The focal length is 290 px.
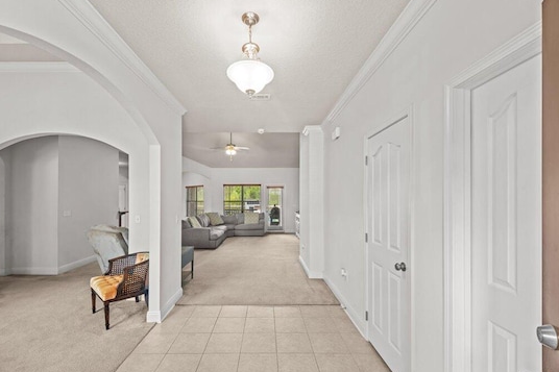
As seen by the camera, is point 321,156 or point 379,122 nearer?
point 379,122

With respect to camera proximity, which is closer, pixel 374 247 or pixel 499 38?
pixel 499 38

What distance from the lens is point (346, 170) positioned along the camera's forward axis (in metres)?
3.51

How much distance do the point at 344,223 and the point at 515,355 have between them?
240 cm

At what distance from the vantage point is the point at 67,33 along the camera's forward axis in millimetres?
1796

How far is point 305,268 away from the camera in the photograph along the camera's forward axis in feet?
17.8

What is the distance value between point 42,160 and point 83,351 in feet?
13.2

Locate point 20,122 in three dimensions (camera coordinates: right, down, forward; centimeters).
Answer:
(-350, -85, 376)

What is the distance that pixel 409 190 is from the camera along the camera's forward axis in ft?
6.63

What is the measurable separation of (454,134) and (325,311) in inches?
105

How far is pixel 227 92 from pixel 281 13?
1543 millimetres

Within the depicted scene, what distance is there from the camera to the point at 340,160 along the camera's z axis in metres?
3.83

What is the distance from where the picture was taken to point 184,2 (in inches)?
74.3

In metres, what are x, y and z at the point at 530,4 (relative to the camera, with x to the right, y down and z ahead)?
(0.94, -0.68, 1.15)

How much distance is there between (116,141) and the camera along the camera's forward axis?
3949 mm

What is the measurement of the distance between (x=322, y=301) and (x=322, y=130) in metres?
2.79

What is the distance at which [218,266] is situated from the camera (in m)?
5.76

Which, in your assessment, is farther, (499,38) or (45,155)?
(45,155)

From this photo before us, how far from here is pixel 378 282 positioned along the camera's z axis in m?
2.53

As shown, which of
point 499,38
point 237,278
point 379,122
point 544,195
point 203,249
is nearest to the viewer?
point 544,195

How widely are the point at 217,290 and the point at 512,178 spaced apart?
3862 mm

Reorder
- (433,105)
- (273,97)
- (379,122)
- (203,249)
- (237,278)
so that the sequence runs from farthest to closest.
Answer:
1. (203,249)
2. (237,278)
3. (273,97)
4. (379,122)
5. (433,105)

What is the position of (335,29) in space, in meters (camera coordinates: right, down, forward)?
(0.41, -1.17, 2.22)
